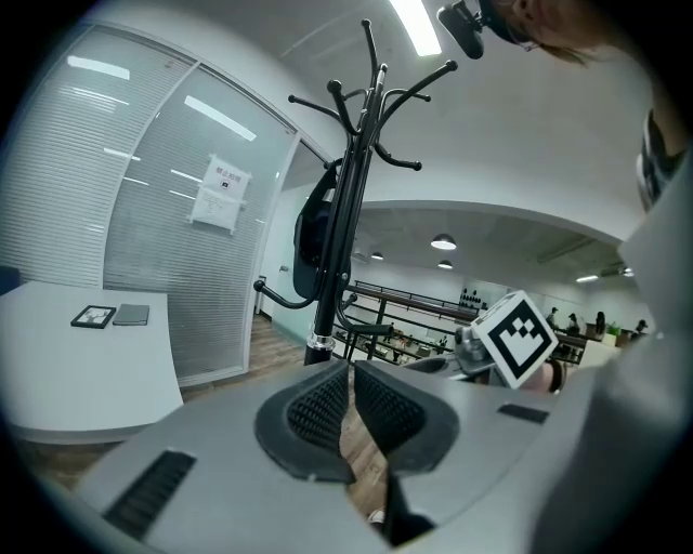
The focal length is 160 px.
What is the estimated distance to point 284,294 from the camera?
7.687ft

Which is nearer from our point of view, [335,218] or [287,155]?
[335,218]

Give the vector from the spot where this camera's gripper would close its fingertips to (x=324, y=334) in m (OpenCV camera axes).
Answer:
(-0.048, 0.049, 0.165)

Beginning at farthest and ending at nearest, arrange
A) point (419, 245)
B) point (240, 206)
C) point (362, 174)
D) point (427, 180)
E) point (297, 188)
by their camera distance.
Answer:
point (419, 245) → point (297, 188) → point (427, 180) → point (240, 206) → point (362, 174)

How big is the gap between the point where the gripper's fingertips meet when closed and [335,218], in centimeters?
22.5

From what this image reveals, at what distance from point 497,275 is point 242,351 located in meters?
5.44

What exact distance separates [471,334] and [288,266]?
2.40m

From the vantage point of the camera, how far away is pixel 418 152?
1714 millimetres

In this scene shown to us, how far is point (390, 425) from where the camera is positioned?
0.06m

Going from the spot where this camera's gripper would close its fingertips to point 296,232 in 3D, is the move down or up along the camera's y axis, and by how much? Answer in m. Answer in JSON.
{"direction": "up", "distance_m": 0.134}

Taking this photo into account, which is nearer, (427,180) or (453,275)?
(427,180)

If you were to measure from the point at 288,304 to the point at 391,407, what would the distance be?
0.822 feet

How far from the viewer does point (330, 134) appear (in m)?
1.58

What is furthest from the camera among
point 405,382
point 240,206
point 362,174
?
point 240,206

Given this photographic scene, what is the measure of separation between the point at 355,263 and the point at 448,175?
4.11 metres

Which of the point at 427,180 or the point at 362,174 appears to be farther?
the point at 427,180

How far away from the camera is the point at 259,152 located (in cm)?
104.3

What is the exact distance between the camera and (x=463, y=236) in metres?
3.05

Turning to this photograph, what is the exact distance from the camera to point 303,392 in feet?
0.20

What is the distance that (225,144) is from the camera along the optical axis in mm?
819

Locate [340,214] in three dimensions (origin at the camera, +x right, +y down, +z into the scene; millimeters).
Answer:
(-11, -105, 267)

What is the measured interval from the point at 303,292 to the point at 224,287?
3.917 ft

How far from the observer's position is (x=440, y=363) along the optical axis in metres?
0.18

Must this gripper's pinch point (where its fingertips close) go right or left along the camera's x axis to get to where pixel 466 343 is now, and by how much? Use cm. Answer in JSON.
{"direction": "right", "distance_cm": 13.1}

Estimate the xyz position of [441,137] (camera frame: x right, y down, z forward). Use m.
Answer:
(1.202, -1.778, 1.535)

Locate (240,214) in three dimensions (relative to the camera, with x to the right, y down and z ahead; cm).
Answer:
(-81.4, -47.7, 108.0)

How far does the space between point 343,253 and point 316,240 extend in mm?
80
